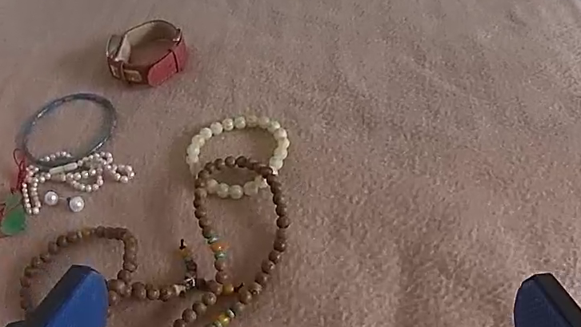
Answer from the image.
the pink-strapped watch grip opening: 5.8cm
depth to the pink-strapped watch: 34.3cm
